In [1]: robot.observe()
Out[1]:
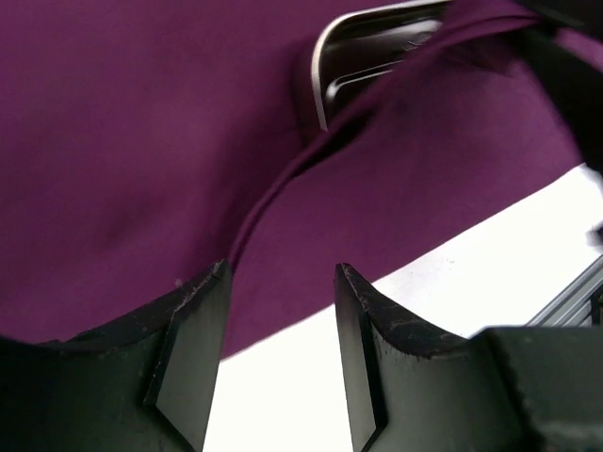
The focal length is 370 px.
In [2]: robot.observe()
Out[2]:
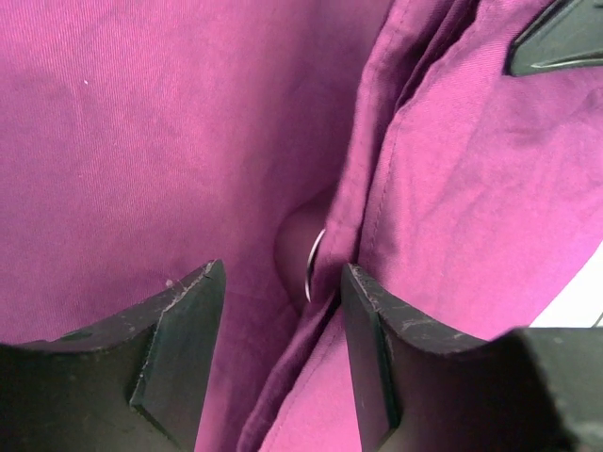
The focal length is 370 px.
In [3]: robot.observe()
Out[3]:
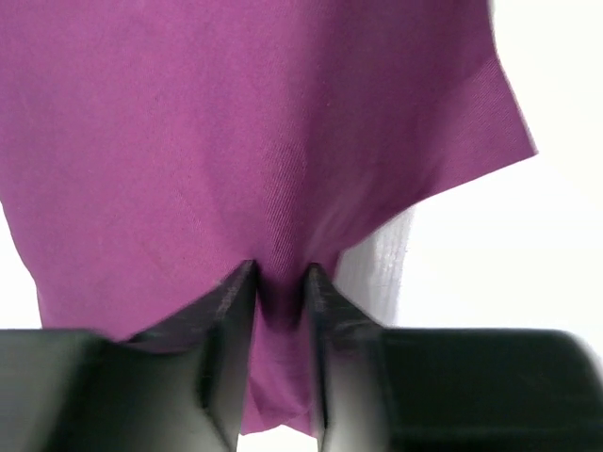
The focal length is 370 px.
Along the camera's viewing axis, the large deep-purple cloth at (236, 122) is 5.0 inches out.
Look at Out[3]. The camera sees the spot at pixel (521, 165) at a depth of 5.6 inches.
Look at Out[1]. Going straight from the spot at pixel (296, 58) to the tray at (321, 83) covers 1.4 inches.
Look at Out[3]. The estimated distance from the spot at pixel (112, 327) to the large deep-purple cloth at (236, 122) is 5.7 inches.
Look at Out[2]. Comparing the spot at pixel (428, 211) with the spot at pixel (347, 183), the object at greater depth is the spot at pixel (428, 211).
